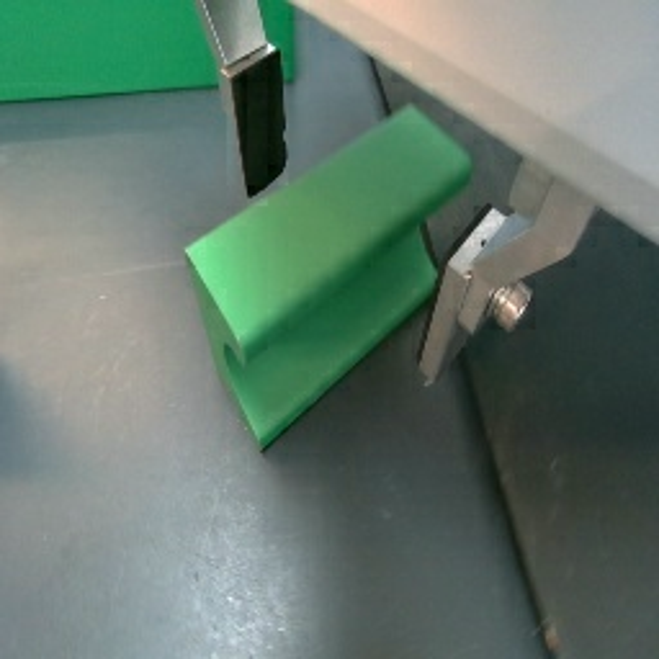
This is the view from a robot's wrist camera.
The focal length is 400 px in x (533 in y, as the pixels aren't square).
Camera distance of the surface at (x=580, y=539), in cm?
12.6 centimetres

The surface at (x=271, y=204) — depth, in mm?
134 millimetres

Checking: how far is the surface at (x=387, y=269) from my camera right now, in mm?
174 millimetres

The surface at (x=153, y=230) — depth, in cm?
20.8 centimetres

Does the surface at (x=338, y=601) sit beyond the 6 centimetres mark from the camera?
yes

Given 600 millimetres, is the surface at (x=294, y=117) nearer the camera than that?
yes

